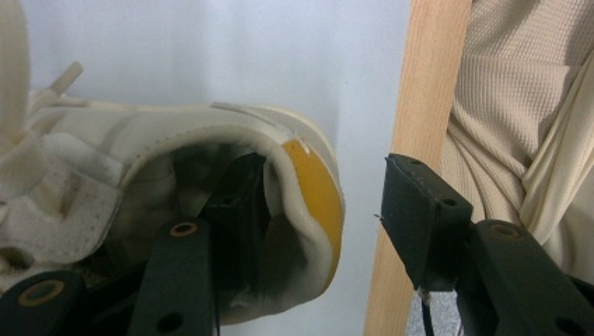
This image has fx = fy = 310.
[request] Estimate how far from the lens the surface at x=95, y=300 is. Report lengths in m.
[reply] About 0.060 meters.
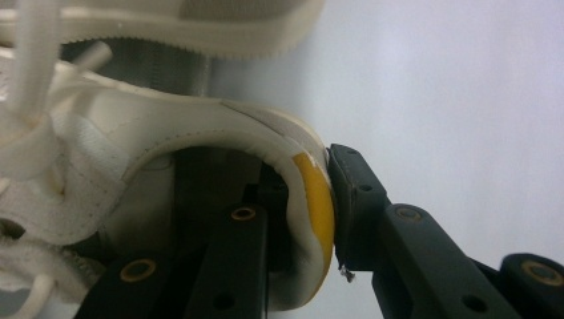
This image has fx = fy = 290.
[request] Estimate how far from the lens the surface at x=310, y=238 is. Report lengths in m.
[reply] About 0.078 meters.
